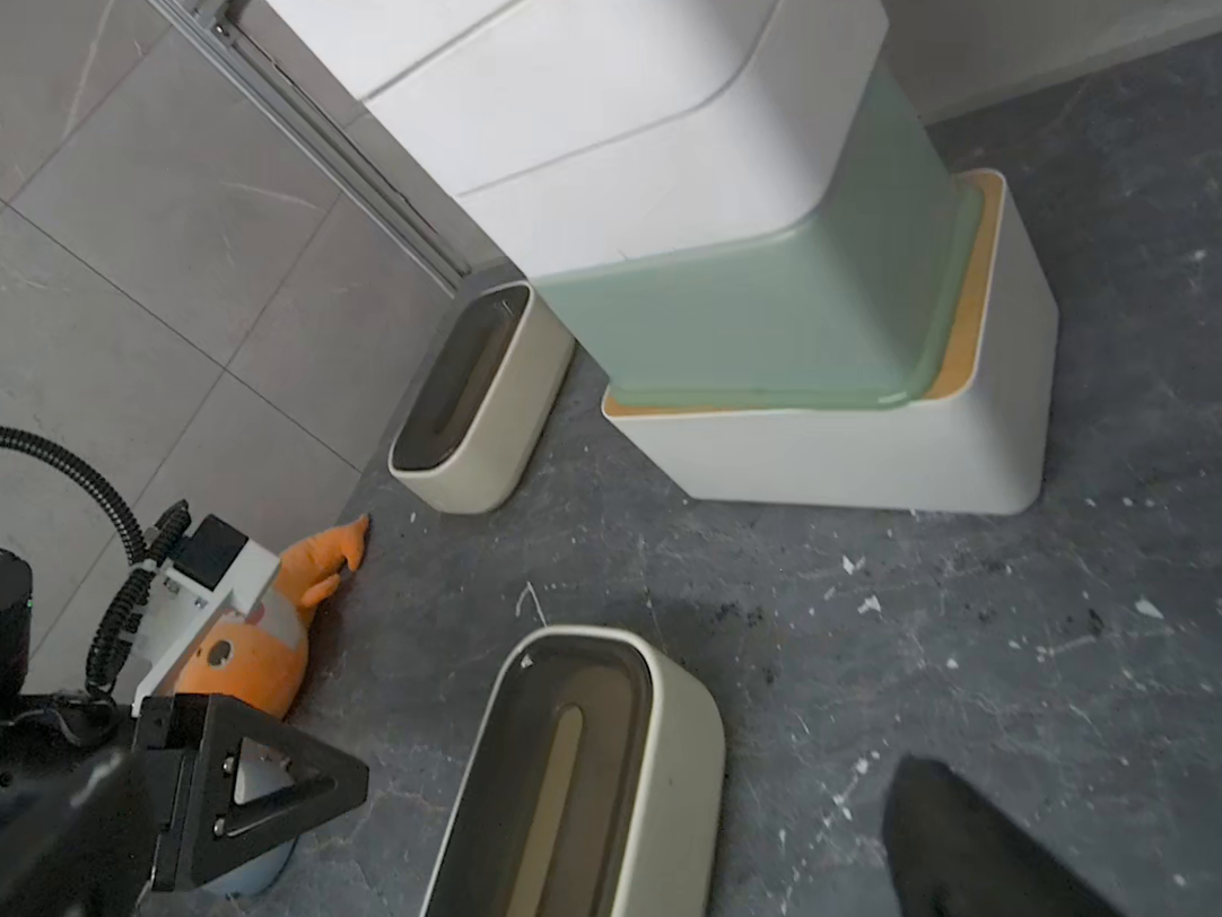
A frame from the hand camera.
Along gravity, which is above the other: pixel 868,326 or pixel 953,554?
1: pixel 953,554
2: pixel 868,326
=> 2
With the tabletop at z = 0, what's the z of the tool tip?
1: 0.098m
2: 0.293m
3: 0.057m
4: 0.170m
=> 2
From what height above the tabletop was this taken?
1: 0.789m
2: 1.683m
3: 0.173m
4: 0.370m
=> 4
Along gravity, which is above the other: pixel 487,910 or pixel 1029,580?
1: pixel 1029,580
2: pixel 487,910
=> 2
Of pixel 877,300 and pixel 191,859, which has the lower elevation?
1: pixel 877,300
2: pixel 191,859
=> 1
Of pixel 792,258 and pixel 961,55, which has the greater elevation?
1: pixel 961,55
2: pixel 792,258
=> 2
